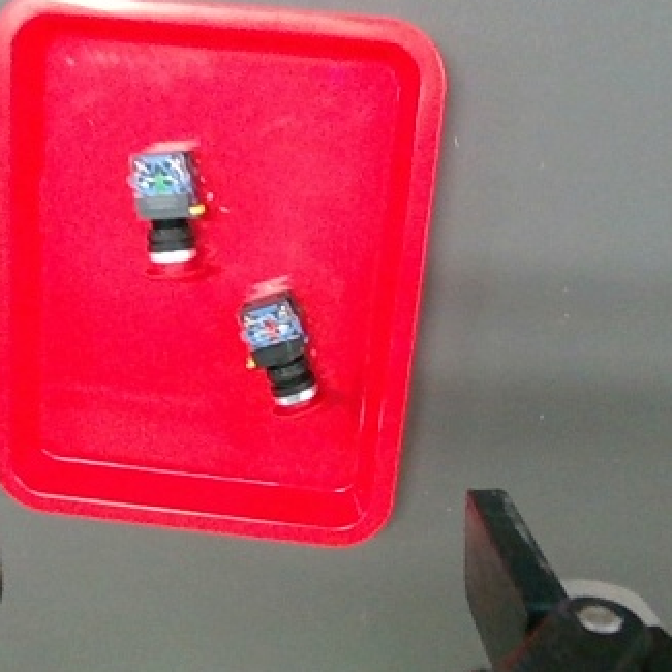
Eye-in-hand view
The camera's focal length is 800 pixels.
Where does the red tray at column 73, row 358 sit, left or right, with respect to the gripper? left
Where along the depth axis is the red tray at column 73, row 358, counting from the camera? 53.6 centimeters
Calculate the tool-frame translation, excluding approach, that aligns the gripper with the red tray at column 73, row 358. 13.2 centimeters to the left, 4.8 centimeters down
